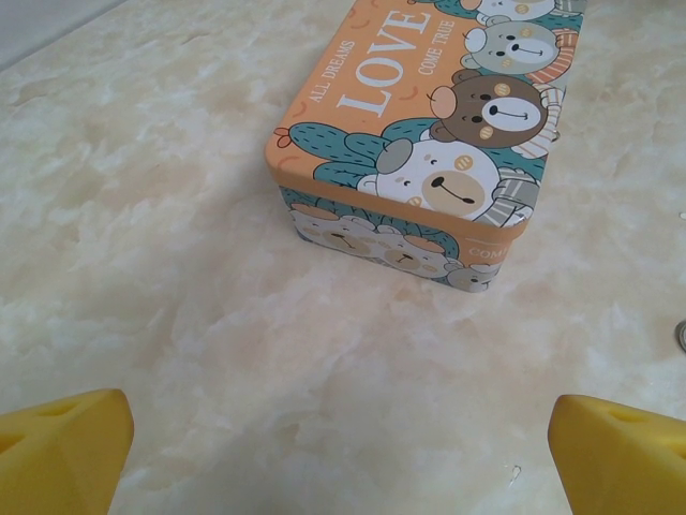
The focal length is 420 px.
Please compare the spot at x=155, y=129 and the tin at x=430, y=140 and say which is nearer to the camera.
The tin at x=430, y=140.
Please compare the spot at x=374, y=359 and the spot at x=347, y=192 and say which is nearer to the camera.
The spot at x=347, y=192.
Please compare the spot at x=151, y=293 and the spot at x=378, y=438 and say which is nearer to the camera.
The spot at x=378, y=438.
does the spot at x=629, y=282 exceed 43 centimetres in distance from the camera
No.
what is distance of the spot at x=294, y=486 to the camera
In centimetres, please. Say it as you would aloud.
Twenty centimetres.
